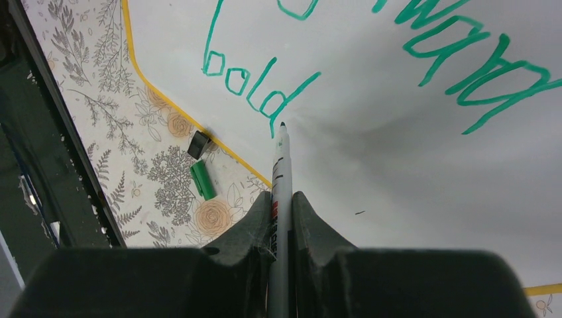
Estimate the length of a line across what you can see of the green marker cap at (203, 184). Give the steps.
True size ~ 3.9 cm
Endpoints: (195, 163), (209, 198)
Apparent size = sqrt((209 - 195)**2 + (198 - 163)**2) = 38 px
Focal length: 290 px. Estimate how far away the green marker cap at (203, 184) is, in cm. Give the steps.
Depth = focal length * true size / apparent size = 290 * 3.9 / 38 = 29.8 cm
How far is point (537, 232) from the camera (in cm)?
14.5
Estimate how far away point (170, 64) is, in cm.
23.8
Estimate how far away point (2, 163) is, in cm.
32.9
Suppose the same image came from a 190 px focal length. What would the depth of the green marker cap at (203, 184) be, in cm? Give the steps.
Depth = focal length * true size / apparent size = 190 * 3.9 / 38 = 19.5 cm
